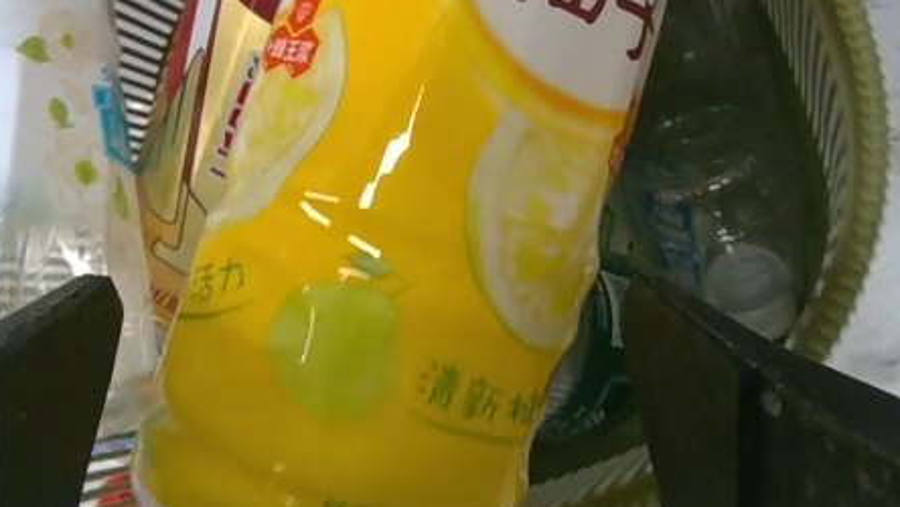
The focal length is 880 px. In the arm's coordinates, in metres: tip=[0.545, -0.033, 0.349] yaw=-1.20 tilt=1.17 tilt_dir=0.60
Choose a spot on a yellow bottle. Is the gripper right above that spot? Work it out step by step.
Yellow bottle: pixel (432, 136)
Spot straight below the gripper: (365, 291)
Error right in the picture ≈ 0.022 m
Error up in the picture ≈ 0.019 m
Picture right, in the arm's axes = (cos(yaw), sin(yaw)) = (cos(-1.20), sin(-1.20)) = (0.362, -0.932)
Picture up, in the arm's axes = (-sin(yaw), cos(yaw)) = (0.932, 0.362)
Move = error right · picture right + error up · picture up = 0.022 · (0.362, -0.932) + 0.019 · (0.932, 0.362) = (0.026, -0.014) m
Goal = tip + move = (0.545, -0.033) + (0.026, -0.014) = (0.571, -0.047) m
Length of the move = √(0.026² + (-0.014)²) = 0.030 m
Lined up (within 0.02 m)? 0.030 ≥ 0.02, so no
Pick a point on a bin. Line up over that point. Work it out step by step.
Bin: pixel (838, 96)
Spot straight below the gripper: (365, 291)
Error right in the picture ≈ 0.075 m
Error up in the picture ≈ 0.035 m
Picture right, in the arm's axes = (cos(yaw), sin(yaw)) = (cos(-1.20), sin(-1.20)) = (0.362, -0.932)
Picture up, in the arm's axes = (-sin(yaw), cos(yaw)) = (0.932, 0.362)
Move = error right · picture right + error up · picture up = 0.075 · (0.362, -0.932) + 0.035 · (0.932, 0.362) = (0.060, -0.057) m
Goal = tip + move = (0.545, -0.033) + (0.060, -0.057) = (0.605, -0.090) m
Length of the move = √(0.060² + (-0.057)²) = 0.083 m
Lined up already (within 0.02 m)? 0.083 ≥ 0.02, so no
